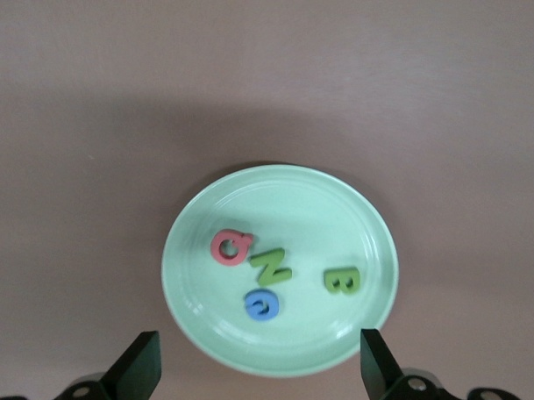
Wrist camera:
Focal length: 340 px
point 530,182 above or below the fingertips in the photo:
above
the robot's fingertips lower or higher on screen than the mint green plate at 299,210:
lower
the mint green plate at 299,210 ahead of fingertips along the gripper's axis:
130 millimetres
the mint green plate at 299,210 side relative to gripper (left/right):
right
